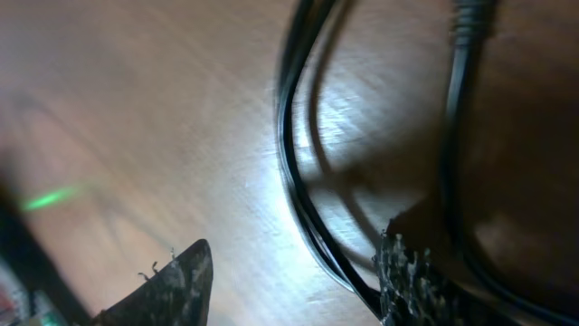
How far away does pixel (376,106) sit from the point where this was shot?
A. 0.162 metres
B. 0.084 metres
B.
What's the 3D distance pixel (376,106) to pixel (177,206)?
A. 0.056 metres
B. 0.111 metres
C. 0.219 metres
B.
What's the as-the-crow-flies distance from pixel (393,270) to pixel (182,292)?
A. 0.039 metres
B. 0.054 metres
B.
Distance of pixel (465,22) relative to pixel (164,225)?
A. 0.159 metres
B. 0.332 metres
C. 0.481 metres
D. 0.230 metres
A.
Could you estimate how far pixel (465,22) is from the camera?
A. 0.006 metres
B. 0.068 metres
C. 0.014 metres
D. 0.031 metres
B.
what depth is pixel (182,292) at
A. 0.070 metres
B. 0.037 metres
A.
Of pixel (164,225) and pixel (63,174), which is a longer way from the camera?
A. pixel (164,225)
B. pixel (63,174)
B.
